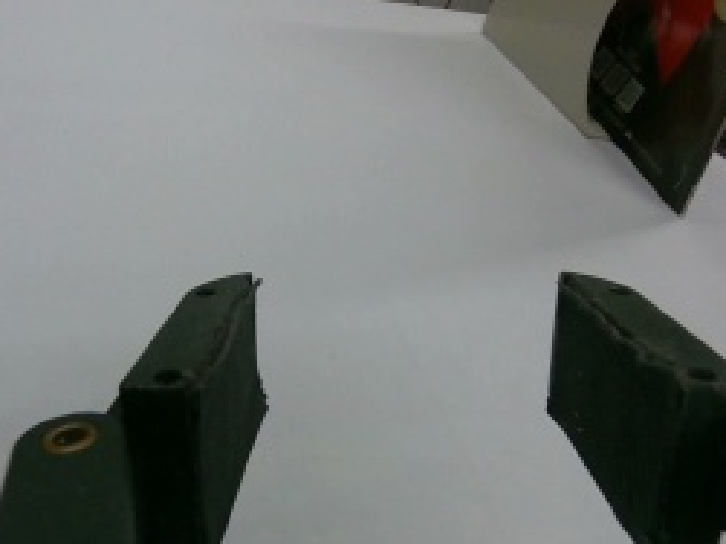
Please tell me the depth of the magazines at (701, 59) as seen from the camera. Roughly is fine. Don't use digits. thirty centimetres
Estimate how far from the lens the surface at (551, 82) is. Roughly is fine. Don't use digits. thirty-nine centimetres
Can you see whether the surface at (33, 368) or the surface at (255, 186) is farther from the camera? the surface at (255, 186)
Which one is closer to the lens, the surface at (721, 91) or the surface at (577, 522), in this image? the surface at (577, 522)
distance camera the surface at (209, 137)
Roughly is fine. Don't use digits. twenty-six centimetres
